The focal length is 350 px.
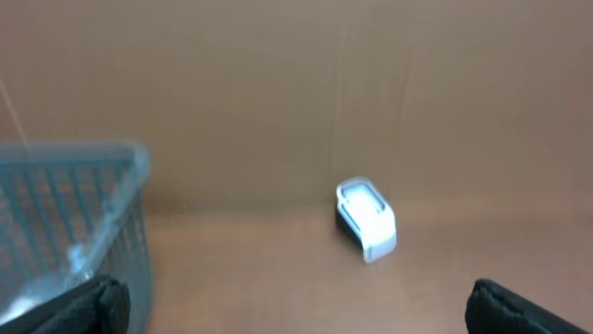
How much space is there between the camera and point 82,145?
72.5 cm

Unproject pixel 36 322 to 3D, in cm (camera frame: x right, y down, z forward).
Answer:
(-5.0, 3.0, 6.5)

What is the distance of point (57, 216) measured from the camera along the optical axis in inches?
22.08

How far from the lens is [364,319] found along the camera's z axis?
59.8cm

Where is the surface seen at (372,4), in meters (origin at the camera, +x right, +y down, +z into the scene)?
(0.138, -0.297, 0.645)

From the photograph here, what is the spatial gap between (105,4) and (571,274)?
1007mm

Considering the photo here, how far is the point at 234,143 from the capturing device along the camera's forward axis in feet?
2.471

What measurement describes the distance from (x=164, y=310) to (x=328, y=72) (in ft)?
1.770

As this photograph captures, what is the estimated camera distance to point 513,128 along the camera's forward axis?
793 millimetres

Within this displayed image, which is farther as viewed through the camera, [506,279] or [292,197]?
[292,197]

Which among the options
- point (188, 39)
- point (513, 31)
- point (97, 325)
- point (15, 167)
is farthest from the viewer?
point (513, 31)

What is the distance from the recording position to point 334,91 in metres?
0.716

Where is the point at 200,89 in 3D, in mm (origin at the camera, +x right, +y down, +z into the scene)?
(-191, -154, 692)

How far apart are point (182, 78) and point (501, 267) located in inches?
28.92

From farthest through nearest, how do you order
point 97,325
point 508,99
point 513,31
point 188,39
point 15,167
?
point 508,99, point 513,31, point 188,39, point 15,167, point 97,325

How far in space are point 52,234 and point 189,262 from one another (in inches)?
9.92

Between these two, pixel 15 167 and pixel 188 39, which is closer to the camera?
pixel 15 167

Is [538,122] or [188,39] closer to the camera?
[188,39]

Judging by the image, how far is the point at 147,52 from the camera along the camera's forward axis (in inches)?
25.63

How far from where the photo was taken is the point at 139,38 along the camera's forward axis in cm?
63.8

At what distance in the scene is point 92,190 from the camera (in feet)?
1.791

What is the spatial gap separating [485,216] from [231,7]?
0.733 m

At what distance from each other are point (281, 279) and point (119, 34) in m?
0.548
